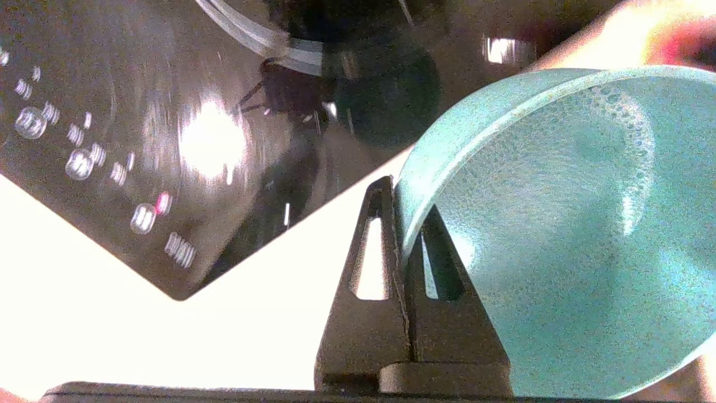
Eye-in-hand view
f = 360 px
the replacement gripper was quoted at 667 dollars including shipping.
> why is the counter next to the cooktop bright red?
the counter isn't red, it's white.
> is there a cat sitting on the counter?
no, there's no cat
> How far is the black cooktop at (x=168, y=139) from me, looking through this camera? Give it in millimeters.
About 227 mm
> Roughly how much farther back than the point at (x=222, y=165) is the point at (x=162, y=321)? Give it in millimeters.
About 51 mm
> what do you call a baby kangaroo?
a baby kangaroo is called a joey.
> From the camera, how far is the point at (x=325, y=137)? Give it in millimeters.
About 244 mm
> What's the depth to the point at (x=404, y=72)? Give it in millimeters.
About 235 mm
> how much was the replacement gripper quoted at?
667 dollars
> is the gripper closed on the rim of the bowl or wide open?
it's closed on the rim of the bowl.
